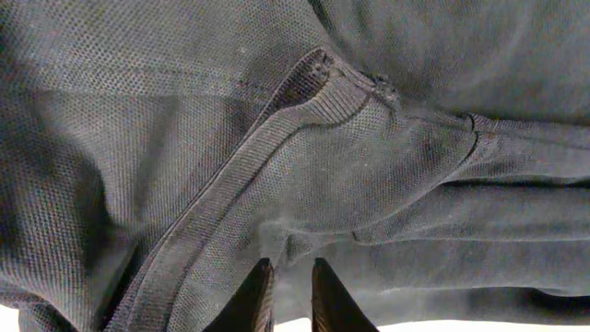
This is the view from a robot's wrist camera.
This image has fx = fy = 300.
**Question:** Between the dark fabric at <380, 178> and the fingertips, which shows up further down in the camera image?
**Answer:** The fingertips.

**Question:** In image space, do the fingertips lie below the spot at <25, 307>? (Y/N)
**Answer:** N.

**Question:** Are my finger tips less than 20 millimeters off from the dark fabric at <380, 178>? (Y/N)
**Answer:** N.

